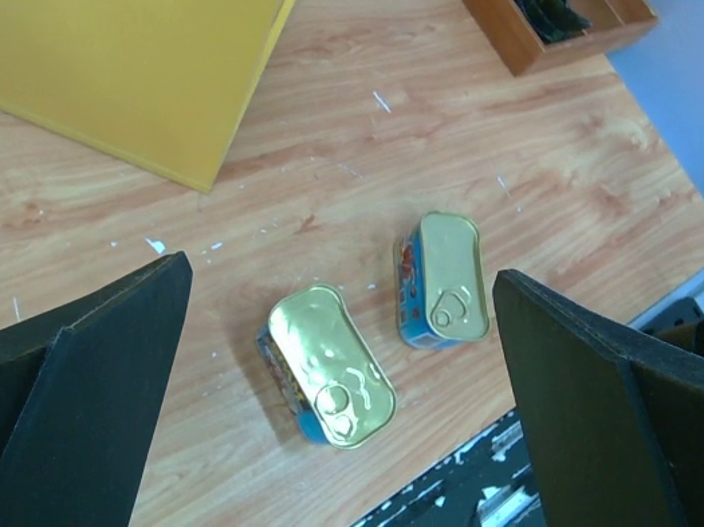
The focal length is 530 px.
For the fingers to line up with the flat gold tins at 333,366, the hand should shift 0.7 centimeters to the left.
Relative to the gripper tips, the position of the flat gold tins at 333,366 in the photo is lower.
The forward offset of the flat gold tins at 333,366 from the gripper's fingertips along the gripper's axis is 5.5 centimeters.
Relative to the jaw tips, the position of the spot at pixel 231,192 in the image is higher.
